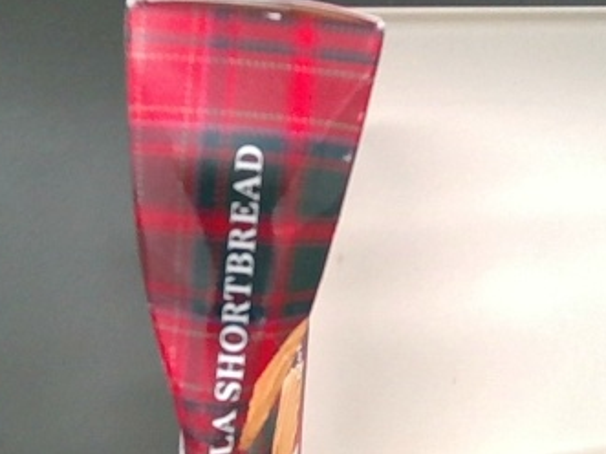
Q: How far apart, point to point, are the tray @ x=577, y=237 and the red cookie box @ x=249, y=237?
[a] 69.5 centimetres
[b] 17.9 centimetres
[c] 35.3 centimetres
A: [c]
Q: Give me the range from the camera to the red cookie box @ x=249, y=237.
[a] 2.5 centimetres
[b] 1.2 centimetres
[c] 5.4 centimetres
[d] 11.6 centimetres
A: [d]
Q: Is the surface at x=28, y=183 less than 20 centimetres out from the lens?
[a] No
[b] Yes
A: [a]
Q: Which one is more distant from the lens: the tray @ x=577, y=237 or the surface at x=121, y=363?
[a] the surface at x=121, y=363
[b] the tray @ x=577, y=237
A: [b]
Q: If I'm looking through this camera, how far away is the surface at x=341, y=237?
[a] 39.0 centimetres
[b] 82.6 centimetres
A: [a]
